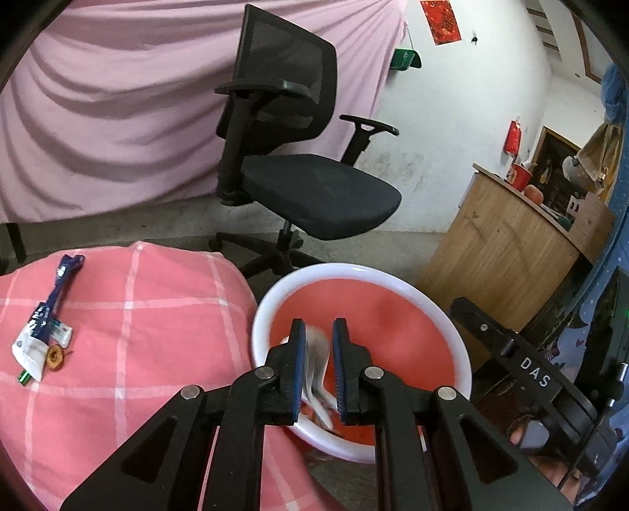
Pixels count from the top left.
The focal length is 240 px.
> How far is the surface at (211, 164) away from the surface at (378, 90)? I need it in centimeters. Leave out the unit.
81.4
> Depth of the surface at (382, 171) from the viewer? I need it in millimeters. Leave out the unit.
1331
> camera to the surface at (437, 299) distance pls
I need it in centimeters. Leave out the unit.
73.7
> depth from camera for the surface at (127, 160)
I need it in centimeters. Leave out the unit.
61.9
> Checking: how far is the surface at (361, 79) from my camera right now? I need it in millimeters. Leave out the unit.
833
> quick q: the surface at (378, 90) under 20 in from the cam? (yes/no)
no
